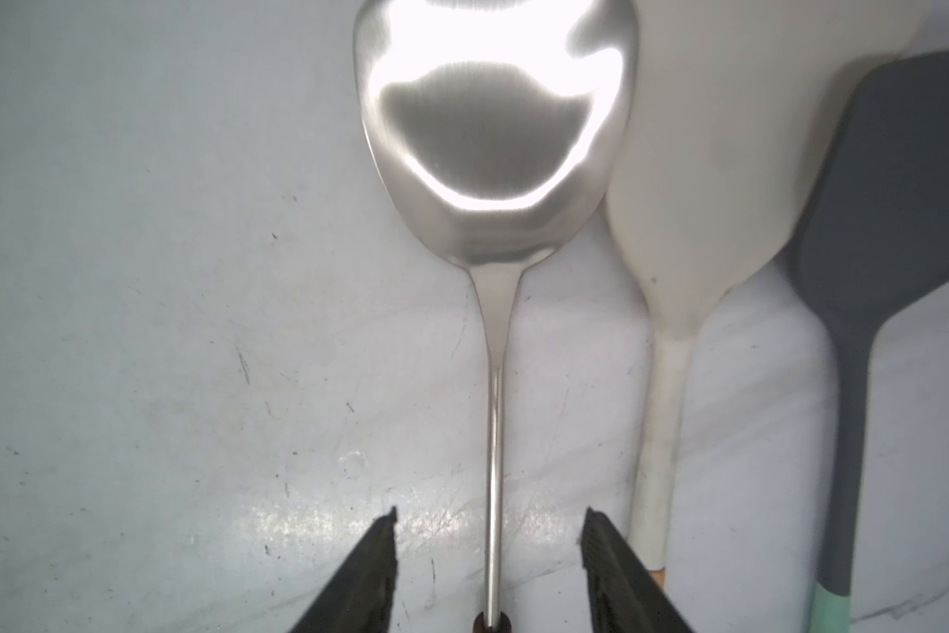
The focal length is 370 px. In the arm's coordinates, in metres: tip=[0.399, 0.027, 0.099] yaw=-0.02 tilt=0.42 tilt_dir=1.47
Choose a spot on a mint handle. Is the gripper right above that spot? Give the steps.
Mint handle: at (830, 626)
Spot straight below the gripper: (484, 437)
Offset right in the picture ≈ 0.163 m
Offset up in the picture ≈ -0.083 m
Picture right, in the arm's axes = (cos(yaw), sin(yaw)) = (cos(-0.02), sin(-0.02)) = (1.000, -0.020)
Picture up, in the arm's axes = (-sin(yaw), cos(yaw)) = (0.020, 1.000)
Move = offset right × picture right + offset up × picture up = 0.163 × (1.000, -0.020) + (-0.083) × (0.020, 1.000) = (0.161, -0.086) m
Goal = tip + move = (0.399, 0.027) + (0.161, -0.086) = (0.560, -0.059) m
Distance to move = √(0.161² + (-0.086)²) = 0.183 m
Lined up (within 0.02 m)? 0.183 ≥ 0.02, so no
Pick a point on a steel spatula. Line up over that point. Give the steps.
Steel spatula: at (498, 142)
Spot straight below the gripper: (484, 437)
Offset right in the picture ≈ 0.004 m
Offset up in the picture ≈ 0.110 m
Picture right, in the arm's axes = (cos(yaw), sin(yaw)) = (cos(-0.02), sin(-0.02)) = (1.000, -0.020)
Picture up, in the arm's axes = (-sin(yaw), cos(yaw)) = (0.020, 1.000)
Move = offset right × picture right + offset up × picture up = 0.004 × (1.000, -0.020) + 0.110 × (0.020, 1.000) = (0.006, 0.110) m
Goal = tip + move = (0.399, 0.027) + (0.006, 0.110) = (0.405, 0.137) m
Distance to move = √(0.006² + 0.110²) = 0.110 m
Already lined up (within 0.02 m)? 0.110 ≥ 0.02, so no
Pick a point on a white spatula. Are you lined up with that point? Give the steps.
White spatula: at (704, 171)
Spot straight below the gripper: (484, 437)
Offset right in the picture ≈ 0.080 m
Offset up in the picture ≈ 0.104 m
Picture right, in the arm's axes = (cos(yaw), sin(yaw)) = (cos(-0.02), sin(-0.02)) = (1.000, -0.020)
Picture up, in the arm's axes = (-sin(yaw), cos(yaw)) = (0.020, 1.000)
Move = offset right × picture right + offset up × picture up = 0.080 × (1.000, -0.020) + 0.104 × (0.020, 1.000) = (0.082, 0.102) m
Goal = tip + move = (0.399, 0.027) + (0.082, 0.102) = (0.481, 0.129) m
Distance to move = √(0.082² + 0.102²) = 0.131 m
Lined up (within 0.02 m)? 0.131 ≥ 0.02, so no
